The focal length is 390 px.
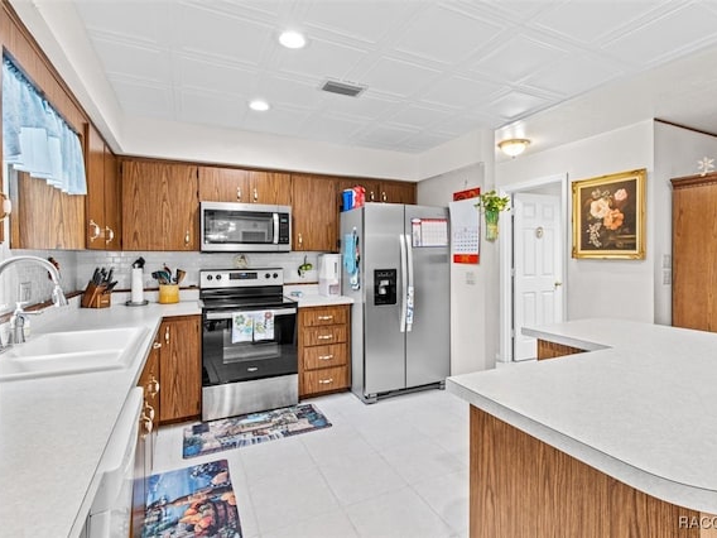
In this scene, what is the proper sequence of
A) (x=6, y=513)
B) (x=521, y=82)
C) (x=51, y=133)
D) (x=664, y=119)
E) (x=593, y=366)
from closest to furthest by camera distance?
(x=6, y=513), (x=593, y=366), (x=51, y=133), (x=521, y=82), (x=664, y=119)

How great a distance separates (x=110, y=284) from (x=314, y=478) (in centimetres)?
221

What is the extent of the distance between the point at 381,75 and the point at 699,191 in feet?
8.87

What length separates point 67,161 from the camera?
1886 millimetres

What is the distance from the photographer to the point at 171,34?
6.73 feet

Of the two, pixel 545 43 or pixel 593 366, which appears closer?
pixel 593 366

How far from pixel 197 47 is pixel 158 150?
1407 mm

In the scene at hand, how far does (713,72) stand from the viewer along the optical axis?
7.50ft

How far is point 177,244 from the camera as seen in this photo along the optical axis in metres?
3.41

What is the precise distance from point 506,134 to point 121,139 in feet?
10.7

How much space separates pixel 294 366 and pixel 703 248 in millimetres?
3488

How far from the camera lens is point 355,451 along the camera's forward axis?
2.63 m

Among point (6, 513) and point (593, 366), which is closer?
point (6, 513)

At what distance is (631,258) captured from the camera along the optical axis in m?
3.15

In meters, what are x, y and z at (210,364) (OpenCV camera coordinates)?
(-1.18, 0.76, 3.13)

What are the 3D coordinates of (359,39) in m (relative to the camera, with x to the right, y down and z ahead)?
(0.01, -1.22, 2.07)

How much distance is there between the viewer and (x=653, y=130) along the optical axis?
118 inches

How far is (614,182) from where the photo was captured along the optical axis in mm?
3268

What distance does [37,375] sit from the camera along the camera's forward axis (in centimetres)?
136

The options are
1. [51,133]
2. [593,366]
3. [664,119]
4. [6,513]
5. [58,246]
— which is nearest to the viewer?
[6,513]

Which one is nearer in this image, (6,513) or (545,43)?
(6,513)

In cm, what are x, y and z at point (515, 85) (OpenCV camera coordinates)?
(106, -124, 259)

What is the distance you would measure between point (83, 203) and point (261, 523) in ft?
6.60
